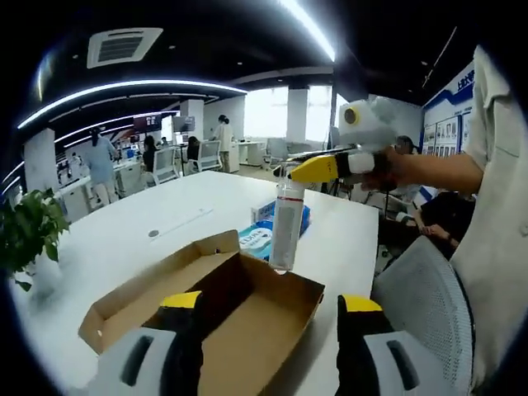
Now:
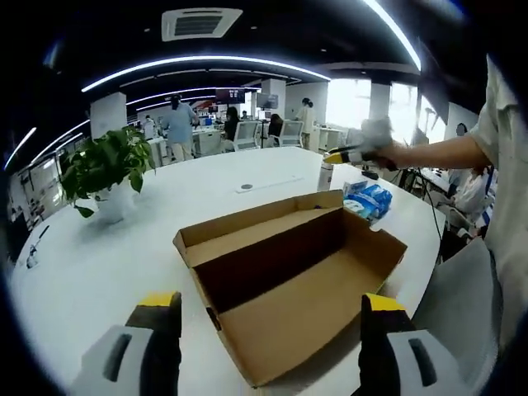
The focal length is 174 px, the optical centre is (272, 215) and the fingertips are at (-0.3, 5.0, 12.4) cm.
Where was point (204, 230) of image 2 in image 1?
[111, 303]
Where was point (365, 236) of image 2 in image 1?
[273, 280]
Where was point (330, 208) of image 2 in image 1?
[228, 253]
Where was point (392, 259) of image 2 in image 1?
[310, 300]
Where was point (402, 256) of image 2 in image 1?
[321, 295]
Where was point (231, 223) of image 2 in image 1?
[133, 290]
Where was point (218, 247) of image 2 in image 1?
[120, 325]
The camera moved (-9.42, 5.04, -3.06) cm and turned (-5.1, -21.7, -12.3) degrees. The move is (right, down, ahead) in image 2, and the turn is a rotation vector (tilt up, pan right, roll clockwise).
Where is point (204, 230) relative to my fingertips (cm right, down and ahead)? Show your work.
In image 1: (111, 303)
Lens distortion: too large to triangulate
Depth by eye ≈ 33.8 cm
Right of the camera ≈ -14.0 cm
Down from the camera ≈ 3.2 cm
Offset = (right, down, depth) - fingertips = (-14.0, 3.2, 33.8) - (-0.3, 5.0, 12.4) = (-13.7, -1.8, 21.4) cm
Is that point where the fingertips would close? no
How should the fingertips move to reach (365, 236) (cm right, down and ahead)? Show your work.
In image 1: (273, 280)
Lens distortion: too large to triangulate
Depth by eye ≈ 29.2 cm
Right of the camera ≈ 17.6 cm
Down from the camera ≈ 4.0 cm
Offset = (right, down, depth) - fingertips = (17.6, 4.0, 29.2) - (-0.3, 5.0, 12.4) = (17.9, -1.0, 16.8) cm
Is that point where the fingertips would close? no
